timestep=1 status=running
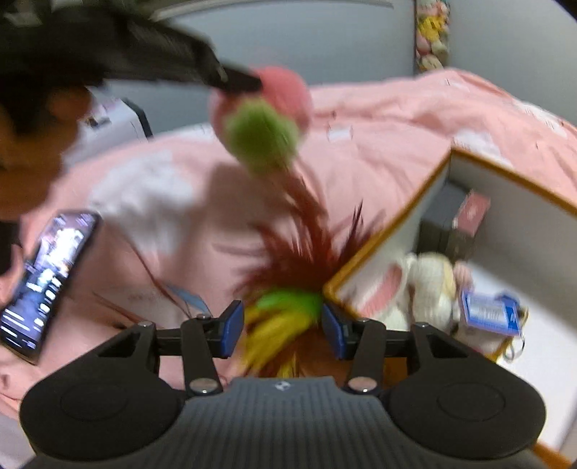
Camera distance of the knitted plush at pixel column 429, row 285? Approx. 19.3 centimeters
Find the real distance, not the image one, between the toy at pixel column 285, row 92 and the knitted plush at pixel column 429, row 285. Approx. 18.2 centimeters
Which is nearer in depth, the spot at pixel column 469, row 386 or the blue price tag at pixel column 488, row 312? The spot at pixel column 469, row 386
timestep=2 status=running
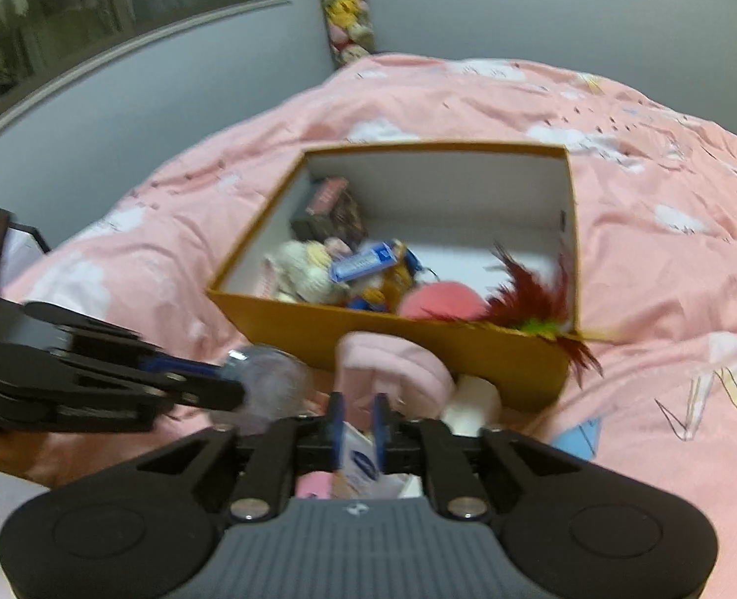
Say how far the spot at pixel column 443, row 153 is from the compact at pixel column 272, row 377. Approx. 27.9 centimeters
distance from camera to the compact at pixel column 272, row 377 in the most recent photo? Approx. 22.0 centimeters
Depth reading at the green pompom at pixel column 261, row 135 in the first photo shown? Approx. 16.3 centimeters
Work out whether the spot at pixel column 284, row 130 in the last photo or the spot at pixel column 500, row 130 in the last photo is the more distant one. The spot at pixel column 284, row 130 in the last photo
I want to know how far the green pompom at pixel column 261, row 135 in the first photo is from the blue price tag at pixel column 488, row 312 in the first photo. Approx. 22.1 centimeters
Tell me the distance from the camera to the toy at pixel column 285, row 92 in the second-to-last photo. Approx. 16.6 centimeters
